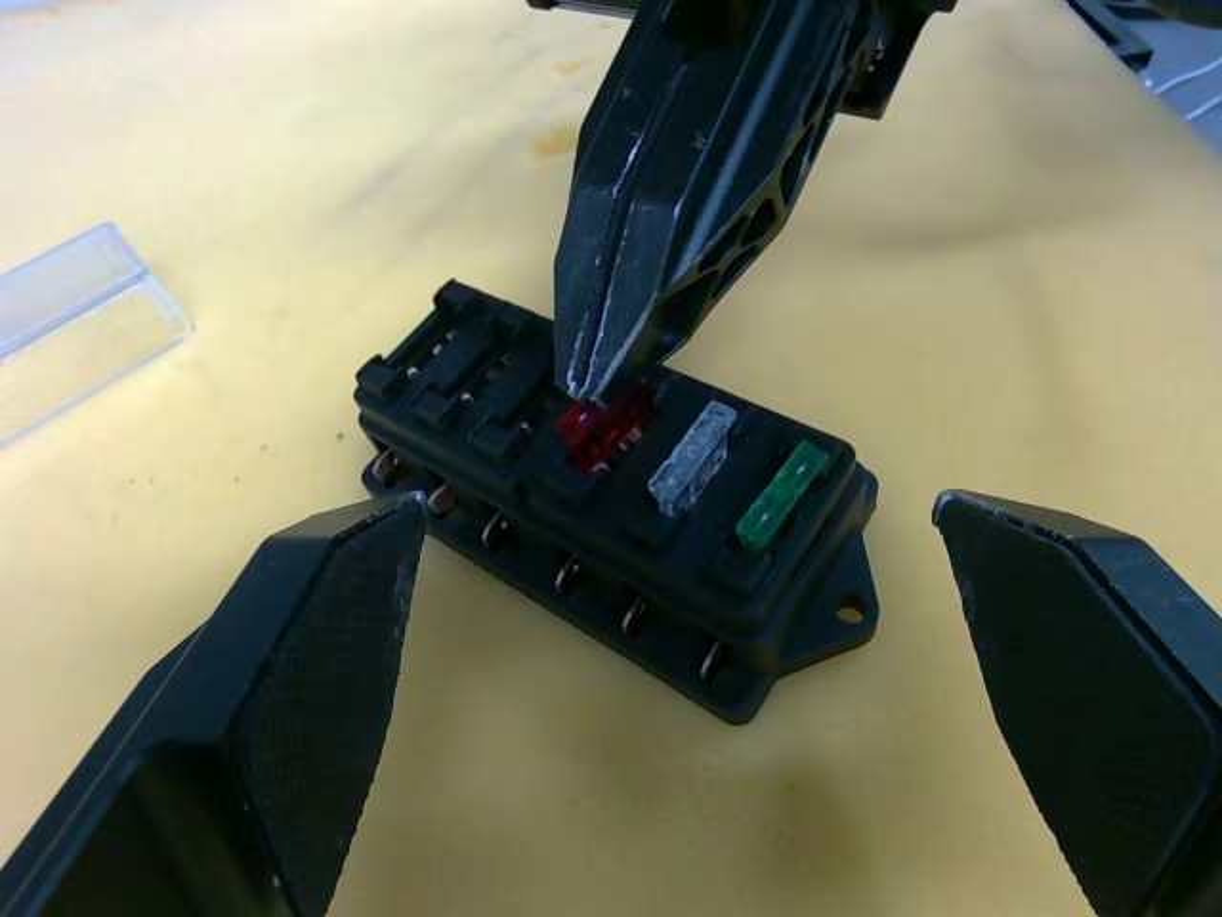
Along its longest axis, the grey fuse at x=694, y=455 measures 2.0cm.
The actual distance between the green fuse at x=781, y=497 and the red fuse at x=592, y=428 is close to 3.2cm.
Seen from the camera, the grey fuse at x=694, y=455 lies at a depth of 11.9cm.
